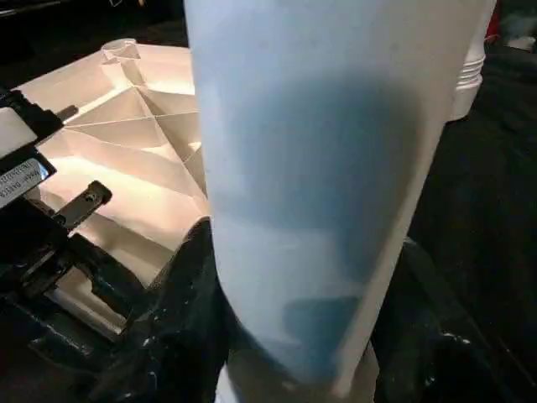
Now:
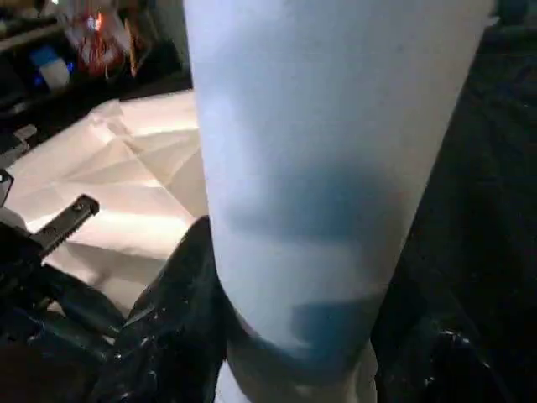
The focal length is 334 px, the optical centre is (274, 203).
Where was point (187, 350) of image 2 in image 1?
on the gripper
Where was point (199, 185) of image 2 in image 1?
hidden
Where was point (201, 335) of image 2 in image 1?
on the gripper
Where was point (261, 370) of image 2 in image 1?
on the gripper
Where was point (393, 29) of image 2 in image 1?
out of view
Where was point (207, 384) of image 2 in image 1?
on the gripper
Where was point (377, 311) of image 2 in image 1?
on the gripper
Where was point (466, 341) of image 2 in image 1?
on the gripper
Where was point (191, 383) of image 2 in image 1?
on the gripper
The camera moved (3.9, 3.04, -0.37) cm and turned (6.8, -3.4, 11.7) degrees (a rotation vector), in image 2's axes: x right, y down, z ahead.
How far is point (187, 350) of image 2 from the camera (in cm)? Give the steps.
Same point in image 1: it moves with the camera, so can't triangulate
Depth ≈ 6.0 cm
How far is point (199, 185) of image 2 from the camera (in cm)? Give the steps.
Same point in image 1: hidden, so can't triangulate
Depth ≈ 31.1 cm
